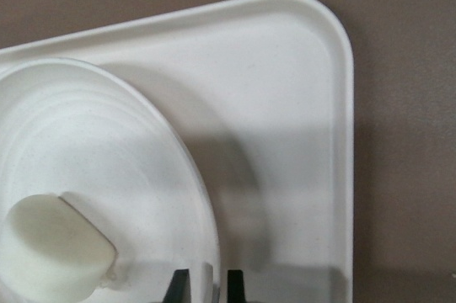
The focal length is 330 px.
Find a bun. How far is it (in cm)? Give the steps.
Pixel: (55, 257)
Opposite edges: (7, 218), (92, 291)
Span in pixels = sqrt((92 - 7)^2 + (291 - 218)^2) = 112 px
True span ≈ 6.0 cm
Distance = focal length * true span / span in pixels = 330 * 6.0 / 112 = 17.7 cm
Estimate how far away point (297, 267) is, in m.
0.15
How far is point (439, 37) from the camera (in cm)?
12.6
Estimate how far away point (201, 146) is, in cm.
16.7
